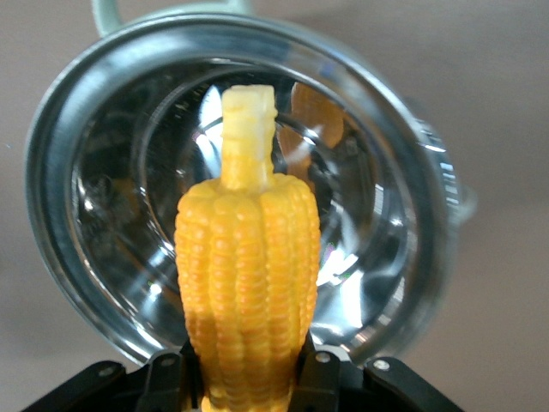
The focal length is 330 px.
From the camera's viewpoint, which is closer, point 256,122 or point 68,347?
point 256,122

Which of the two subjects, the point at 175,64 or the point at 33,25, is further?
the point at 33,25

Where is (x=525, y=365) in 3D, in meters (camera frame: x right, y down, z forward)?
(0.258, 0.164, 0.342)

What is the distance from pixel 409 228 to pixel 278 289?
9.7 centimetres

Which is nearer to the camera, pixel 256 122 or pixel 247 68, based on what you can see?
pixel 256 122

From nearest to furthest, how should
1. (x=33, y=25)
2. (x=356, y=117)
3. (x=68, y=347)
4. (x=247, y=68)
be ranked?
(x=356, y=117), (x=247, y=68), (x=33, y=25), (x=68, y=347)

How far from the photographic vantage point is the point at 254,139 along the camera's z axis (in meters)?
0.103

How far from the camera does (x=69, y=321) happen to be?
43.2 centimetres

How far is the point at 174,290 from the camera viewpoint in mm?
239

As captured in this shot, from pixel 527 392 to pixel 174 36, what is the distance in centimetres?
47.0

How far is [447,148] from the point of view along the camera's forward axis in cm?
26.5

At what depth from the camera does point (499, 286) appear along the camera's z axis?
30.9cm

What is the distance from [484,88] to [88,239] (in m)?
0.297

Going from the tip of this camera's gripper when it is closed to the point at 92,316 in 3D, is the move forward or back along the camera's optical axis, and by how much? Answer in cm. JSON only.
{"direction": "forward", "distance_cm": 5.0}

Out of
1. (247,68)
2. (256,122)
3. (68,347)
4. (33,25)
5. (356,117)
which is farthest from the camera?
(68,347)

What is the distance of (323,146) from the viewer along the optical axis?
248 millimetres

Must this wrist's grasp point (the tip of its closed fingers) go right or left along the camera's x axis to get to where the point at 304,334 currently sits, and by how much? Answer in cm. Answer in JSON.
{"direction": "right", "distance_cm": 2.1}

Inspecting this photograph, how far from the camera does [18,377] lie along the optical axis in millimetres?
510

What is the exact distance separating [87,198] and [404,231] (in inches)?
7.47

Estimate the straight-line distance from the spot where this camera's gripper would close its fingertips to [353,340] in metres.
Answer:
0.069

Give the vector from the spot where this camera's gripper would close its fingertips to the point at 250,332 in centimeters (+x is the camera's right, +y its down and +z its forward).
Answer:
(0.2, -2.0, -5.8)

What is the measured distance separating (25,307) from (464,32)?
0.570 metres

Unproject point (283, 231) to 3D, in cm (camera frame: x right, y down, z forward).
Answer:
(0.2, 0.7, 10.0)

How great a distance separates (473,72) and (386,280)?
167 mm

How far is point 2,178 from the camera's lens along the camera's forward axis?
35.4 centimetres

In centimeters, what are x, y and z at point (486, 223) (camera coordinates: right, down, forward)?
(18.3, 1.4, 28.6)

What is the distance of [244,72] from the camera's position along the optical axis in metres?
0.173
